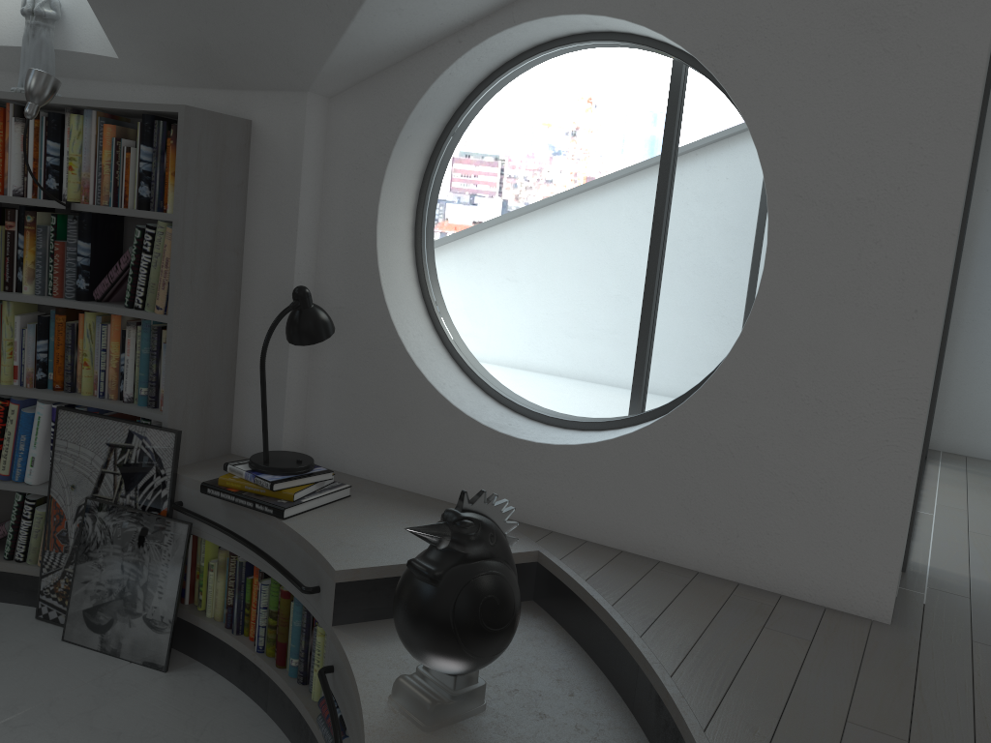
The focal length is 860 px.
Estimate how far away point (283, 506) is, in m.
3.087
